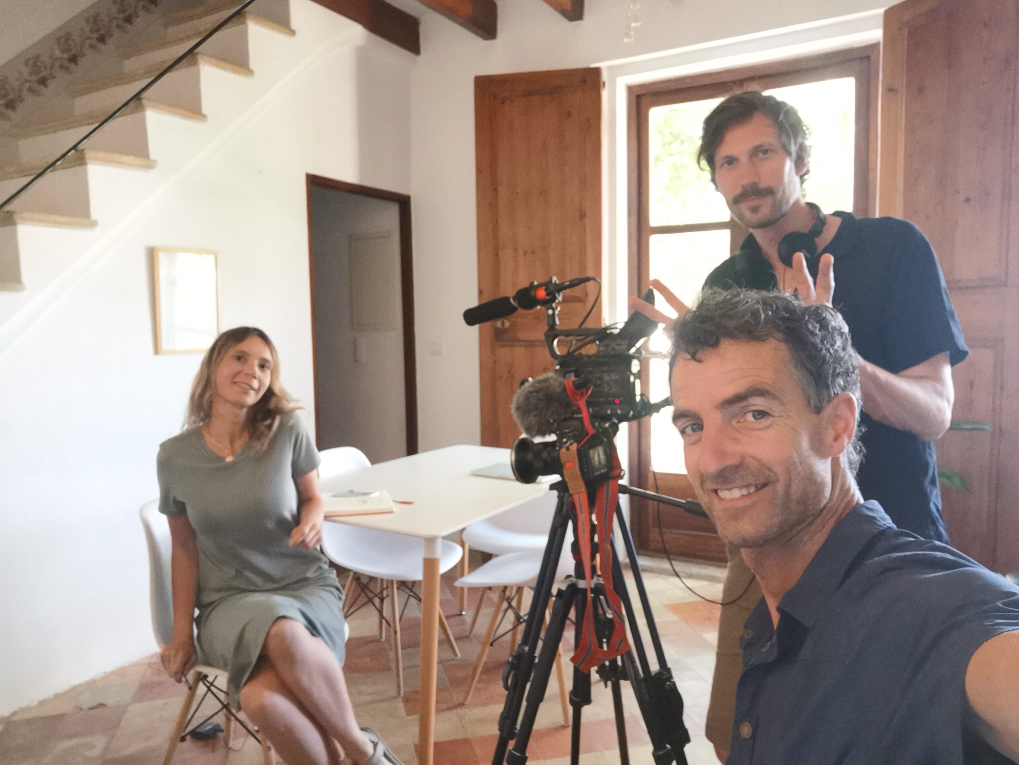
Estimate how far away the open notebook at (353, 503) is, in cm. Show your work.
Endpoints: (323, 505), (392, 500)
Real size ≈ 21.6 cm
Size in the image = sqrt((392 - 323)^2 + (505 - 500)^2) = 69 px
Focal length ≈ 690 px
Depth = focal length * real size / size in the image = 690 * 21.6 / 69 = 216.0 cm
